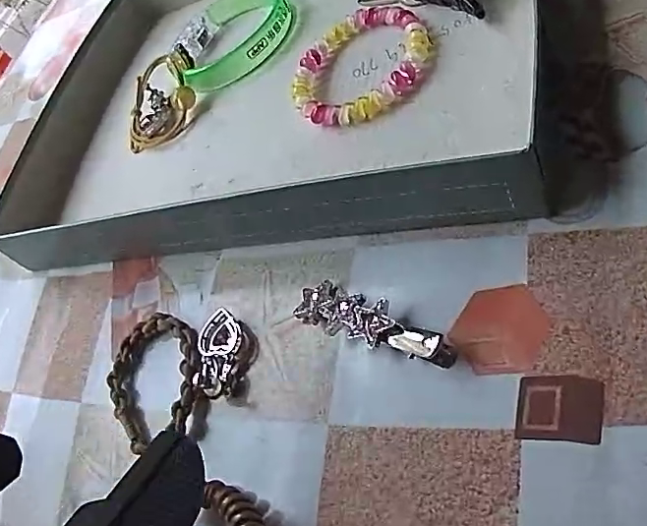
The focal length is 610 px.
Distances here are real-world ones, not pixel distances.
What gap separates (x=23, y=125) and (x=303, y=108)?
278 millimetres

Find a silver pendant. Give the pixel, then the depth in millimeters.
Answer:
(222, 348), 228 millimeters

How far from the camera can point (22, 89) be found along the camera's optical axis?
0.45 metres

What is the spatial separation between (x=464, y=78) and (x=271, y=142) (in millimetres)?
91

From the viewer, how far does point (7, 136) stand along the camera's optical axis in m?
0.42

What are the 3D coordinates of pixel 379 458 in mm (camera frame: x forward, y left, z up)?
(183, -16, -61)

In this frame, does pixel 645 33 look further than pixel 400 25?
No

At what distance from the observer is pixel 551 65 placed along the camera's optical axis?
0.743 ft

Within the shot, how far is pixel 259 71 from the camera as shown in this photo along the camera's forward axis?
12.06 inches

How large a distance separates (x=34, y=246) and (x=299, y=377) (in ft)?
0.56

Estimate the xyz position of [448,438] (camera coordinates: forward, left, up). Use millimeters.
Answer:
(175, -37, -53)

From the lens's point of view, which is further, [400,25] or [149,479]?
[400,25]

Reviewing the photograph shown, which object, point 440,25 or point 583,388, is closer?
point 583,388

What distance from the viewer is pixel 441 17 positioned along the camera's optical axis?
0.27 metres

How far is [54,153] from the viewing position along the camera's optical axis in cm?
35.0

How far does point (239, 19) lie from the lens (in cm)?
34.9

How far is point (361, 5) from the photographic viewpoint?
0.977 ft

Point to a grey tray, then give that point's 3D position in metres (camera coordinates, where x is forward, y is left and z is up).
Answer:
(276, 215), at (0.223, 0.017, 0.017)

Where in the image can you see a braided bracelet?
[144,373]

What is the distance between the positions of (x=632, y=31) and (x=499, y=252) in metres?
0.12

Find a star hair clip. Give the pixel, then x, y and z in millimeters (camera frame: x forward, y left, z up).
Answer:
(375,328), at (196, -17, -21)
